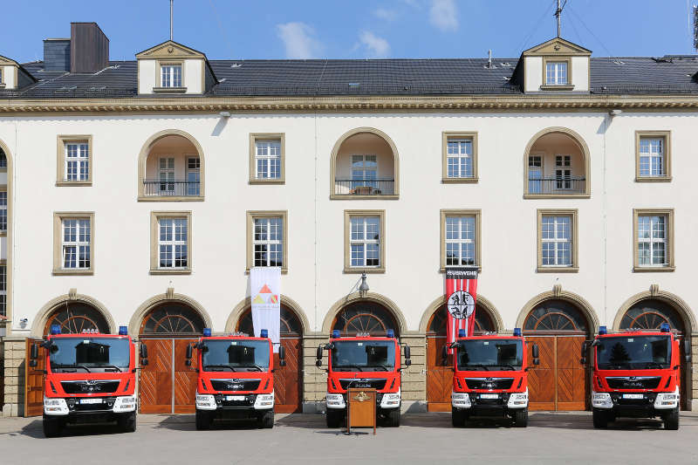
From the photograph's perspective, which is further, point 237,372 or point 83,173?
point 83,173

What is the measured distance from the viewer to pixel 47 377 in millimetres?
23172

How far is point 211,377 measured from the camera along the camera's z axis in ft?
79.5

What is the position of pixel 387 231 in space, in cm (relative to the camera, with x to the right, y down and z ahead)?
(131, -3, 3100)

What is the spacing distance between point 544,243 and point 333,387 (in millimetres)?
10289

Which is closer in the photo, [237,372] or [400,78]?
[237,372]

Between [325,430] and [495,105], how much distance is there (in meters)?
13.0

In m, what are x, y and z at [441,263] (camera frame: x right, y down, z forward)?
(3.08, 1.05, 30.84)

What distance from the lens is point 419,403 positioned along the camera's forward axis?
99.3 ft

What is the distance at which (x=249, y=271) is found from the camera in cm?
3080

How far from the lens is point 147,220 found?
31172mm

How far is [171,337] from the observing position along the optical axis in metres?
31.0

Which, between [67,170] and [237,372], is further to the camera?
[67,170]

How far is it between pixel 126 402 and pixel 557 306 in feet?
49.0

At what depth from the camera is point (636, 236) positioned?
30891 millimetres

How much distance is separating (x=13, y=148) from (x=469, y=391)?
58.0 feet

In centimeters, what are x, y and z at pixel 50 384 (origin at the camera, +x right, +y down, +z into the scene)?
(-747, 379, 2300)

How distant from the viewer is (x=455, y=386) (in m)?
25.1

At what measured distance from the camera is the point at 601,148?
31281 millimetres

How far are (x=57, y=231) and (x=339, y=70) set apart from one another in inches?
469

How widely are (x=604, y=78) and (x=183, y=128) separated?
15.0 metres
